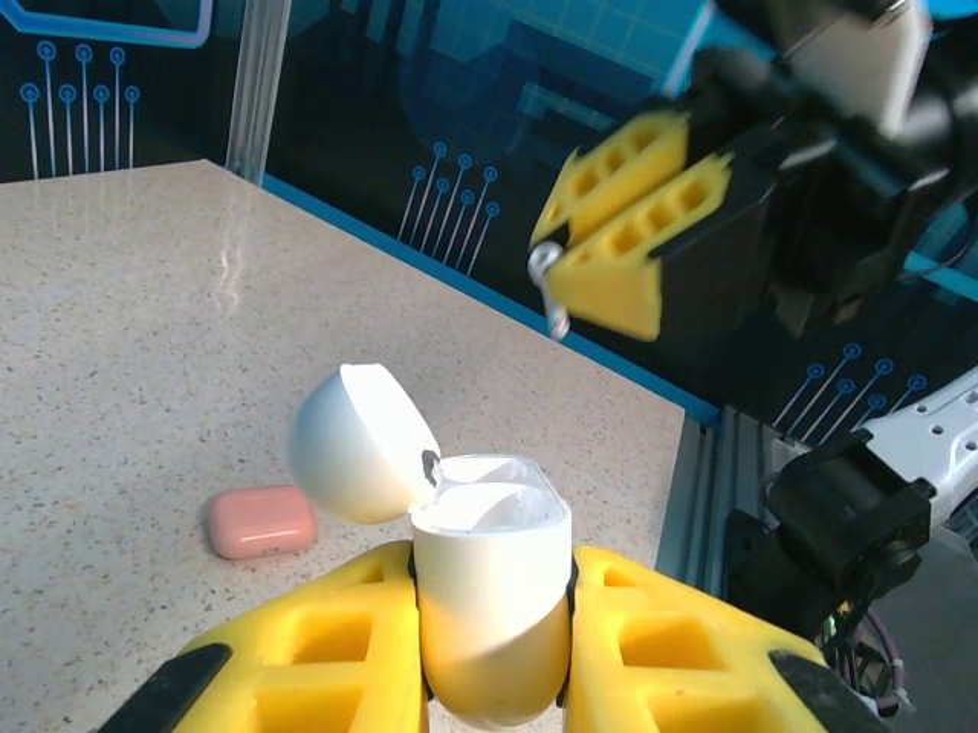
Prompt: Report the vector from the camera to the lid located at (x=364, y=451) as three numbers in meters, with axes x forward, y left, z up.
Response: (0.071, 0.015, -0.010)

